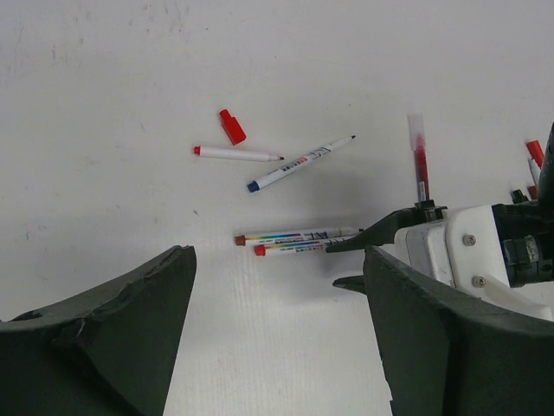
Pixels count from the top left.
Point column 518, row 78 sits 47.9 cm from the camera.
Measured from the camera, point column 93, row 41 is 30.7 cm away.
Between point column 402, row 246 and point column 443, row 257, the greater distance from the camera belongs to point column 402, row 246.
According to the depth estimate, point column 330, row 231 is 34.7 cm from the camera.
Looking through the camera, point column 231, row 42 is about 34.9 cm away.
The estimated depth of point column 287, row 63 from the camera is 36.5 cm.
